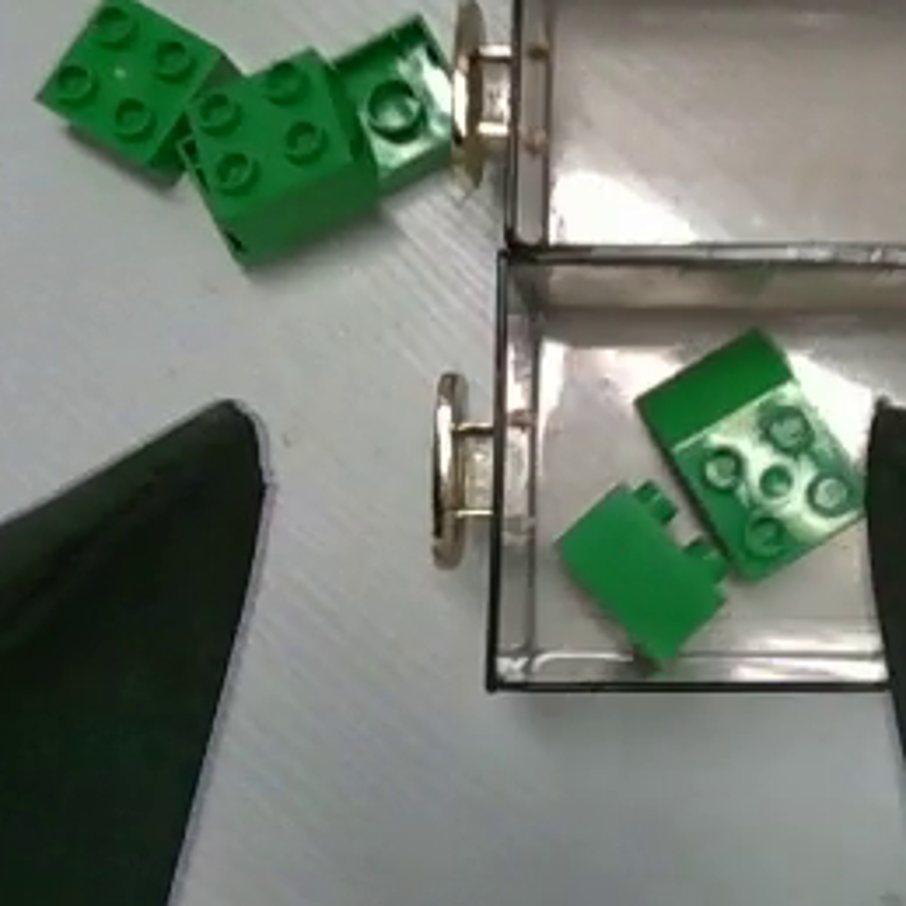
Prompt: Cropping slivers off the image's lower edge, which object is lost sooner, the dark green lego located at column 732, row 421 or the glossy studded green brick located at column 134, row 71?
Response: The dark green lego

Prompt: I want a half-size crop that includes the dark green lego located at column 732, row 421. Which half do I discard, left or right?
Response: Left

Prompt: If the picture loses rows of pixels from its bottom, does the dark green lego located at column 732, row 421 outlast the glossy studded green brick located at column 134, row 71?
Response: No

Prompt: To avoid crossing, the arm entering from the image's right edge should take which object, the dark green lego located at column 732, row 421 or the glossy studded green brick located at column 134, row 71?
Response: The dark green lego

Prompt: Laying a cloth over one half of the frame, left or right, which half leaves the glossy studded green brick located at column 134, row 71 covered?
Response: Left

